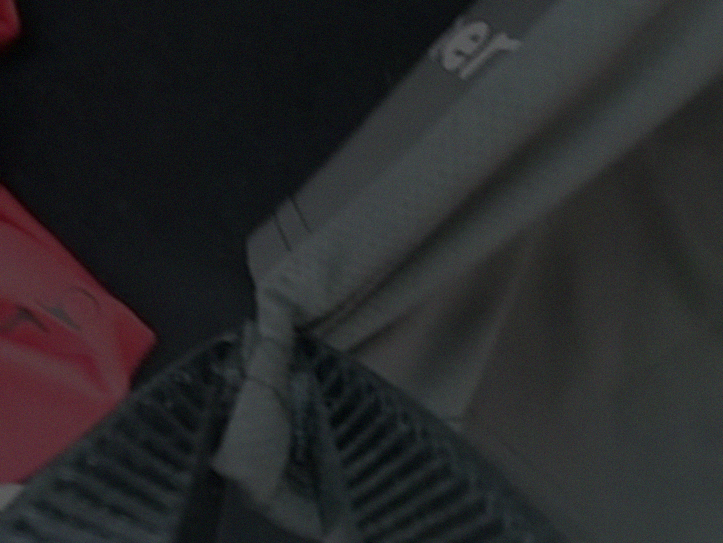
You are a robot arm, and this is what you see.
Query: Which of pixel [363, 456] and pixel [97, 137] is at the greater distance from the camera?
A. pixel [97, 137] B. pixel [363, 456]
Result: A. pixel [97, 137]
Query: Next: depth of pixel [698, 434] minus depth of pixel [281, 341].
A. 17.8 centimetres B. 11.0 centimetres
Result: B. 11.0 centimetres
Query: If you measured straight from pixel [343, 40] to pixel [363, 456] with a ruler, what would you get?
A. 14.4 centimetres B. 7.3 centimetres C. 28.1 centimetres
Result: A. 14.4 centimetres
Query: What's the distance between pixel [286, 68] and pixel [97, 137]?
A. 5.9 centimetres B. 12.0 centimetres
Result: A. 5.9 centimetres
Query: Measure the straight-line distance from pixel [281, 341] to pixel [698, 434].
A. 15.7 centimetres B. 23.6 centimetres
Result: A. 15.7 centimetres
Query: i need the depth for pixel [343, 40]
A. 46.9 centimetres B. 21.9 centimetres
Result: B. 21.9 centimetres
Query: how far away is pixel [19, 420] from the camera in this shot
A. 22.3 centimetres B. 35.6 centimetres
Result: A. 22.3 centimetres
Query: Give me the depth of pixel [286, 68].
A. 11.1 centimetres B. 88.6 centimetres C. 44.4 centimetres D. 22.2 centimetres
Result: D. 22.2 centimetres
